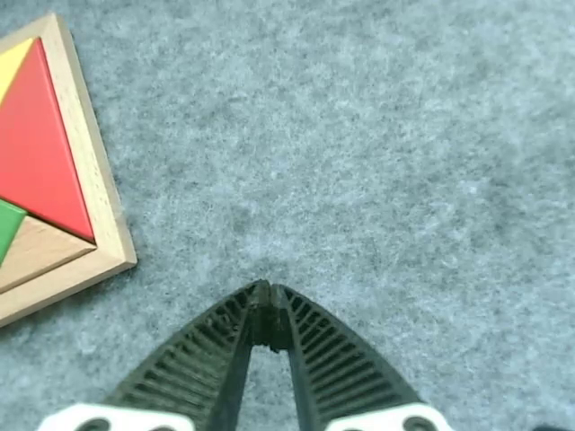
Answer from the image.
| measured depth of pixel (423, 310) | 13 cm. |
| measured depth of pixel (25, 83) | 17 cm. |
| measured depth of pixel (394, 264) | 14 cm. |
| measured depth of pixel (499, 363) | 13 cm. |
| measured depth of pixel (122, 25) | 18 cm. |
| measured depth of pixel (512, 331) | 13 cm. |
